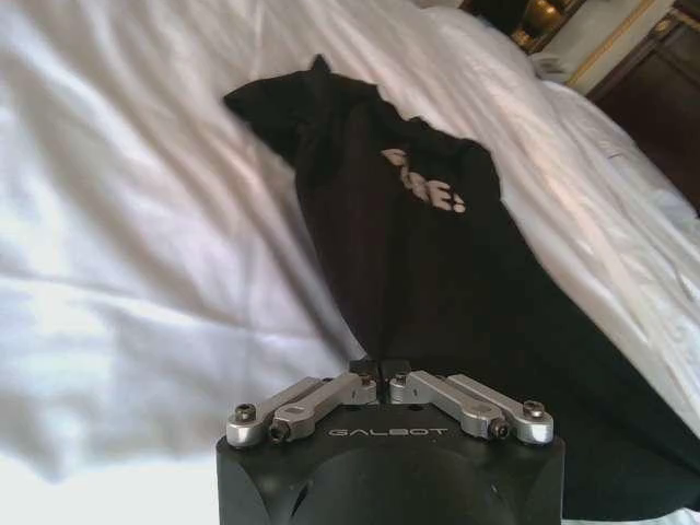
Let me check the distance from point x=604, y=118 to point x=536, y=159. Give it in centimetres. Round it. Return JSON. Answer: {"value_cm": 103}
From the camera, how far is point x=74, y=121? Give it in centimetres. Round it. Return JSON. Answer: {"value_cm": 34}
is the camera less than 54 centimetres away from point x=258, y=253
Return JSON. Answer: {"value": true}
